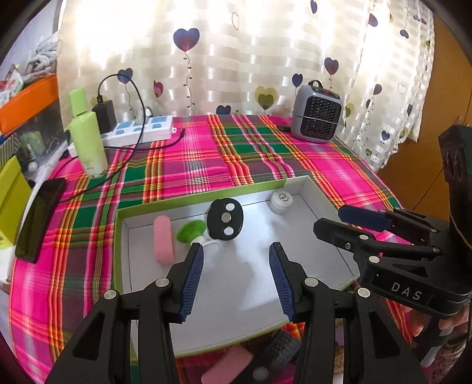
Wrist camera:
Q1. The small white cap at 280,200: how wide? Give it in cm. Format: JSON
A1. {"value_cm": 2.5}

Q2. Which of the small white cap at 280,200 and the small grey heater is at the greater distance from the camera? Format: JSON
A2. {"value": "small grey heater"}

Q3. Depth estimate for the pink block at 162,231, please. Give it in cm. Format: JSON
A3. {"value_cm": 16.5}

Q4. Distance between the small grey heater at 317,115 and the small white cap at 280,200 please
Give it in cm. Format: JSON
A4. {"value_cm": 25.2}

